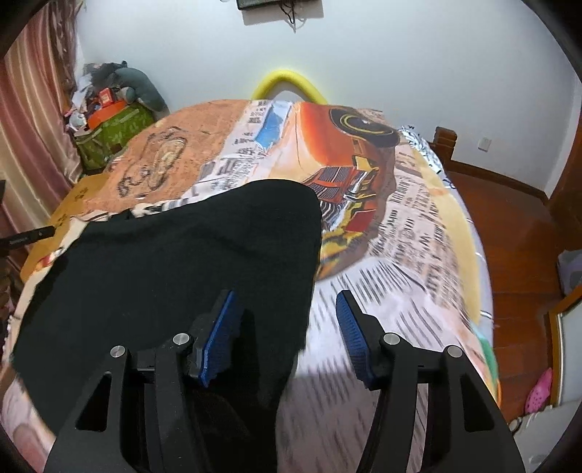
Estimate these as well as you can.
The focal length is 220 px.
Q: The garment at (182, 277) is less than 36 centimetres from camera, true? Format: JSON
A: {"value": true}
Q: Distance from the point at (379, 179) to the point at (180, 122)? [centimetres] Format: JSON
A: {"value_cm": 51.9}
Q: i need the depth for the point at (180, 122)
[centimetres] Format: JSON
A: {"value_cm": 49.9}
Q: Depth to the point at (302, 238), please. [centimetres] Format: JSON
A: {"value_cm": 18.3}
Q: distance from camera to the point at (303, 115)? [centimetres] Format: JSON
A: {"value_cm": 42.2}
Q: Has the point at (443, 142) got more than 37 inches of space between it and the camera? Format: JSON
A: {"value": false}
